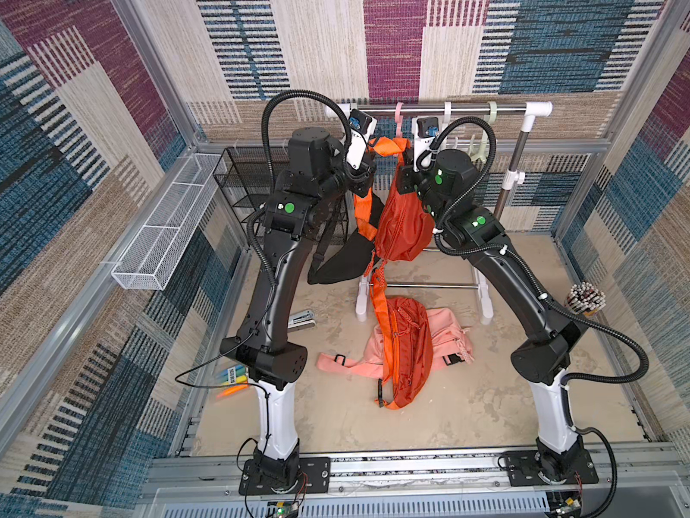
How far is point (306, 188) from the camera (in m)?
0.515
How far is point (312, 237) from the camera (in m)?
0.525
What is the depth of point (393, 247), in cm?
80.7
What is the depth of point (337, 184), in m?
0.565
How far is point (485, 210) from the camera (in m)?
0.557
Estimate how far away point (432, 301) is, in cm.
104.8
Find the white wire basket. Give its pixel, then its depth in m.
(199, 181), 0.907 m
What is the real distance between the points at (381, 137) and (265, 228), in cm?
29.9
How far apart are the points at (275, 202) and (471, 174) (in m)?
0.305
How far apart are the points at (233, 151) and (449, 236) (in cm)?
73.0
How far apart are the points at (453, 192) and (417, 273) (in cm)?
60.6
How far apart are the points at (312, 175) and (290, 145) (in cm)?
5.1
